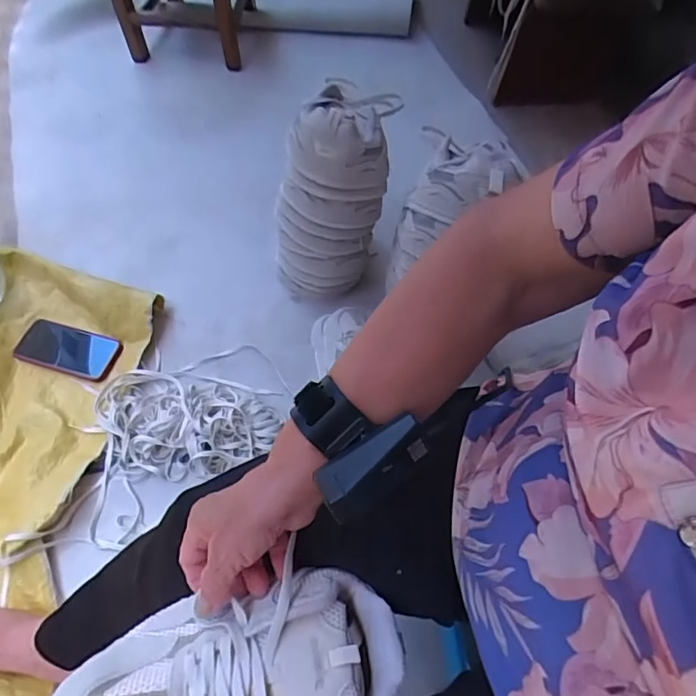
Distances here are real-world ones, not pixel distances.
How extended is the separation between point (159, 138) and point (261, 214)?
1.206 feet

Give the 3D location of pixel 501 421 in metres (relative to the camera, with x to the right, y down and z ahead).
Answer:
(0.116, 0.055, 0.395)

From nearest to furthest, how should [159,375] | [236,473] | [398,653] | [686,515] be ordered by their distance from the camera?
[686,515]
[398,653]
[236,473]
[159,375]

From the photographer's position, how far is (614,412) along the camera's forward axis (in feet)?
0.754

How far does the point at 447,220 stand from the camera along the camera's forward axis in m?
0.639

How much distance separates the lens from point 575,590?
27.7 cm

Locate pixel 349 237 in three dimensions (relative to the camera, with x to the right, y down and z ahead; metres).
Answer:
(0.003, -0.169, 0.803)

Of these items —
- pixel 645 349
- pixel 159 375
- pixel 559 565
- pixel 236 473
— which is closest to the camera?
pixel 645 349

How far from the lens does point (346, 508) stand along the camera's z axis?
295 mm

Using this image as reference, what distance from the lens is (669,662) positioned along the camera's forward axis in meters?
0.198

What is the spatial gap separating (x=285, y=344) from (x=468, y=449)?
1.888 ft

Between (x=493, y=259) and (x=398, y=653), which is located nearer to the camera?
(x=493, y=259)

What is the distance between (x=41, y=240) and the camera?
1.181 m

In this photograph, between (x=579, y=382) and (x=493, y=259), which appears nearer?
(x=579, y=382)

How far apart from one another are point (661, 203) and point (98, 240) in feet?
3.543

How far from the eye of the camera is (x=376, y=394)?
0.332 meters

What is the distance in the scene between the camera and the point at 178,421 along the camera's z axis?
0.794 m

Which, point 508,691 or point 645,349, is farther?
point 508,691

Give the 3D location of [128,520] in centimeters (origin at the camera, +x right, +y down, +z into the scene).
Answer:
(-32.0, 25.1, 76.7)

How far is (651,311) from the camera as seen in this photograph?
22.2 centimetres

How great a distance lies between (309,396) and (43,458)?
636mm

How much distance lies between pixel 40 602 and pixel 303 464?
0.594 meters

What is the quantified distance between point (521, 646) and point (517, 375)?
0.703 ft
